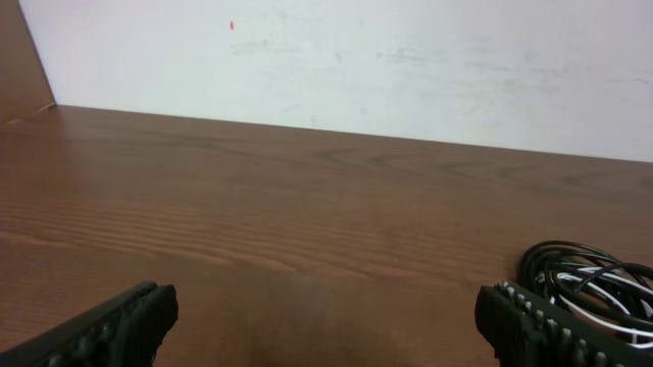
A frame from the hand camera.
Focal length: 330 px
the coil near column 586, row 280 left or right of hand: right
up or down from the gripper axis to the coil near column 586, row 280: down
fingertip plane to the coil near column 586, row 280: 17.0 cm
